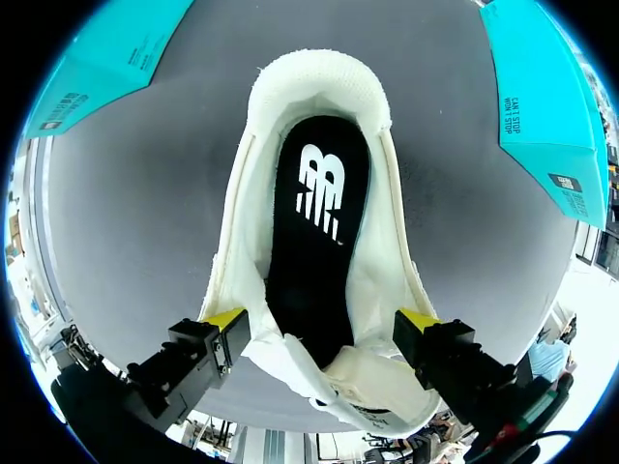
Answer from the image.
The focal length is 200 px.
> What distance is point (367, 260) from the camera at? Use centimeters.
12 centimeters
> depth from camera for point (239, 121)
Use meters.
0.14 meters
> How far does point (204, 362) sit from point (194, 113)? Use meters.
0.19 meters
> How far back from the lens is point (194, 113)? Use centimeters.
13 centimeters
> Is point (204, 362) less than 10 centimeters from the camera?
Yep
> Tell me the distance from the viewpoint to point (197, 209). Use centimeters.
16 centimeters
